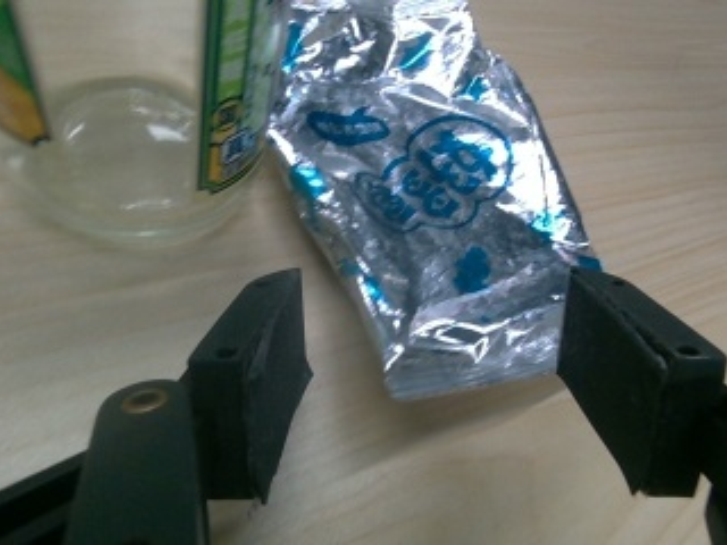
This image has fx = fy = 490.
Of the two, the foil wrapper seen at column 432, row 194 and the point at column 82, row 153, which one is farther back?
The foil wrapper seen at column 432, row 194
Distance of the point at column 575, row 114 from the lens (cm)?
22.4cm
How far away from the viewer does the point at column 353, row 507 sit (cm)?
10.5cm
For this image, determine the depth of the point at column 312, row 346. [cm]
12.2cm
Checking: how far is the point at column 371, row 44 from my camera right now (cm)?
18.8cm
So how far away from us is the point at column 235, row 253 in this picture (cm)?
13.0cm
Work out how far the point at column 153, row 101 is from the camera's viewpoint. [cm]
14.9cm
dist the foil wrapper seen at column 432, row 194 to the point at column 371, row 44 (cm)?
7.1cm
